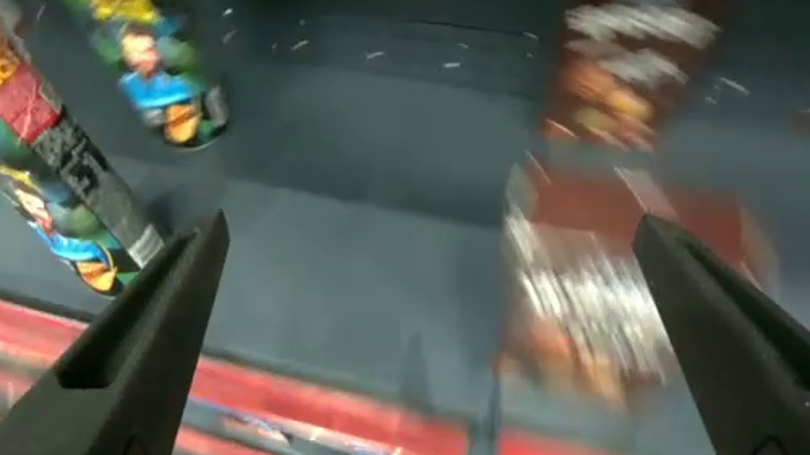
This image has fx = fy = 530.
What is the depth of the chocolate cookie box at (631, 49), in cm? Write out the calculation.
True span ≈ 10.3 cm
Edge pixels: (560, 36), (699, 62)
Span in the image = √((699 − 560)² + (62 − 36)²) = 141 px
Depth = focal length × true span / span in the image = 530 × 10.3 / 141 = 38.7 cm
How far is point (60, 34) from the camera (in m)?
0.543
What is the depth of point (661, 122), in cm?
42.5
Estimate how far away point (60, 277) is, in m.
0.386
